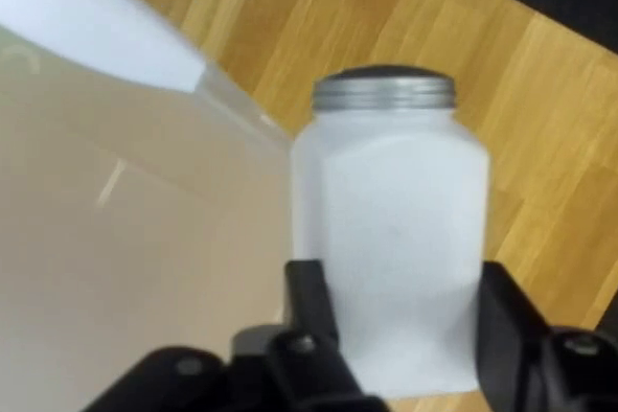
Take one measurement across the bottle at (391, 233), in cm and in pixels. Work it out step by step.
Physical span: about 4.0 cm
Opposite edges: (293, 233), (485, 233)
Span in the image = 485 - 293 = 192 px
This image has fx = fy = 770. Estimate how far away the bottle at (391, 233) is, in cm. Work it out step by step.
Distance = focal length * physical span / span in the image = 770 * 4.0 / 192 = 16.0 cm
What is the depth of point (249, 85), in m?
0.455
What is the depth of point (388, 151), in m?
0.154
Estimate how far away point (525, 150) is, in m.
0.494
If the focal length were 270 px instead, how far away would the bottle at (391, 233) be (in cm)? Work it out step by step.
Distance = focal length * physical span / span in the image = 270 * 4.0 / 192 = 5.6 cm
